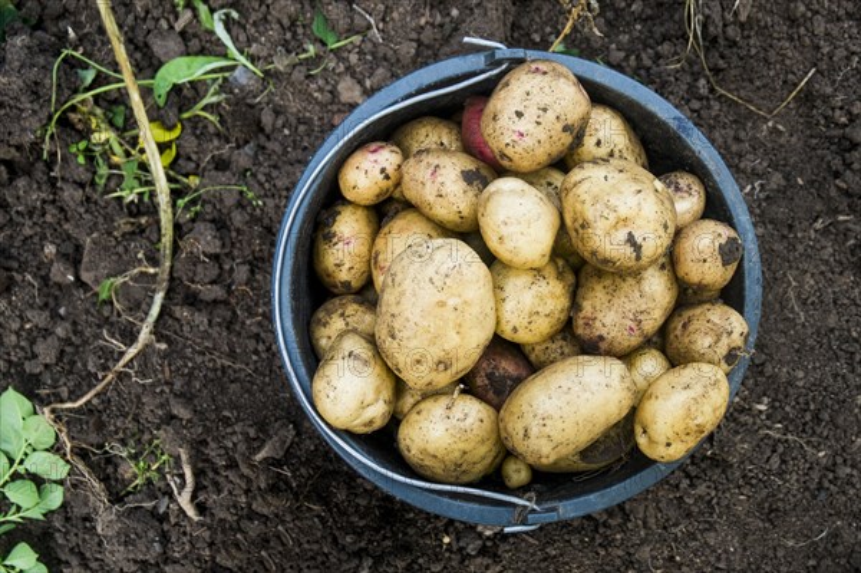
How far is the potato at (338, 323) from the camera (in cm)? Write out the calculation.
Edges: (309, 326), (374, 326)
Real size ≈ 4.1 cm
Size in the image = 374 - 309 = 65 px
Focal length ≈ 1480 px
Depth = focal length × real size / size in the image = 1480 × 4.1 / 65 = 93.4 cm
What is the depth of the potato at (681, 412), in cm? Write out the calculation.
Edges: (681, 364), (681, 458)
Real size ≈ 5.5 cm
Size in the image = 458 - 364 = 94 px
Depth = focal length × real size / size in the image = 1480 × 5.5 / 94 = 86.6 cm
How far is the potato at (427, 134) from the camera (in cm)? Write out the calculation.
Edges: (391, 140), (460, 131)
Real size ≈ 4.5 cm
Size in the image = √((460 - 391)² + (140 - 131)²) = 70 px
Depth = focal length × real size / size in the image = 1480 × 4.5 / 70 = 95.1 cm
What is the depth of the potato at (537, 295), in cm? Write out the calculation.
Edges: (533, 269), (533, 344)
Real size ≈ 4.6 cm
Size in the image = 344 - 269 = 75 px
Depth = focal length × real size / size in the image = 1480 × 4.6 / 75 = 90.8 cm
